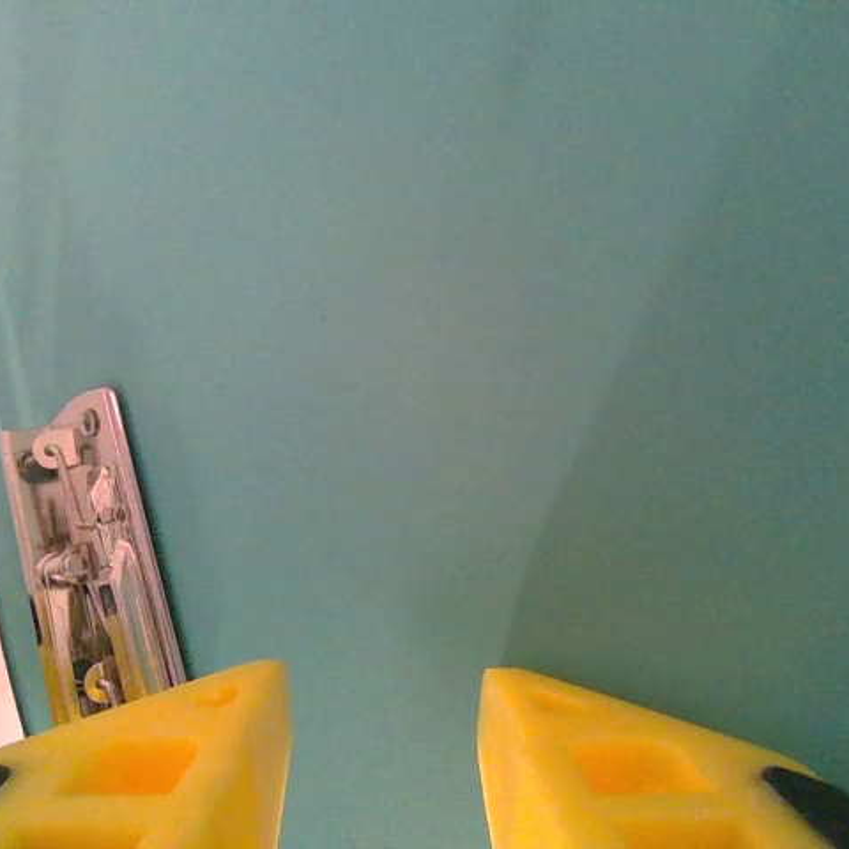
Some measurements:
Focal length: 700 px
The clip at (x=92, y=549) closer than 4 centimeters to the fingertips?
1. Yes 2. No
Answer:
2. No
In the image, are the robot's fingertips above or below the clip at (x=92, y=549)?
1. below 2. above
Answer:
1. below
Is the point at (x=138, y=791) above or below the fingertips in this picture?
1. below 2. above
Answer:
1. below
